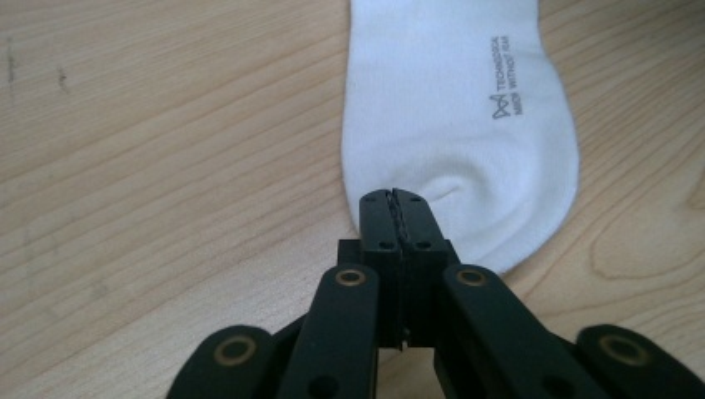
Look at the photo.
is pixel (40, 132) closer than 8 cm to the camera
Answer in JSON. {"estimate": false}
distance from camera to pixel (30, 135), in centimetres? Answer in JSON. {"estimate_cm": 14.5}
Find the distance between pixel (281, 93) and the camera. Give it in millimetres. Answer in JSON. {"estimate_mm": 147}
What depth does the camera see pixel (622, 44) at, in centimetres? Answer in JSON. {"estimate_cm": 14.9}
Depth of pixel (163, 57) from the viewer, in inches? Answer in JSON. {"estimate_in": 6.3}
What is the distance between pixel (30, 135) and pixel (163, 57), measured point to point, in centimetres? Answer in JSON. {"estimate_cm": 6.1}
